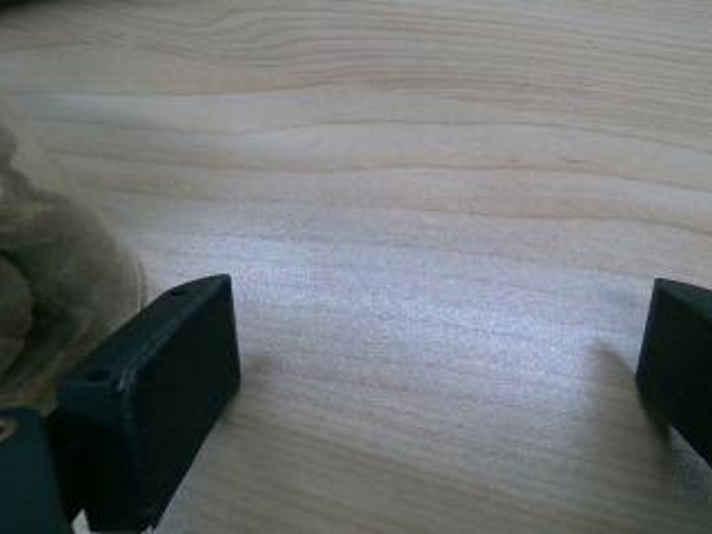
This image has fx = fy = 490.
Input: the depth at point (214, 303)?
Output: 80 mm.
Input: Is point (521, 272) less than 80 mm away from where the picture was taken? Write 1 for yes and 0 for no.
Output: 0
Input: What is the depth value of point (612, 181)?
Output: 120 mm.
Input: Give me the range from the camera to point (475, 357).
Output: 102 mm.
Input: Work out how far point (710, 201) is from point (521, 272).
Output: 54 mm.
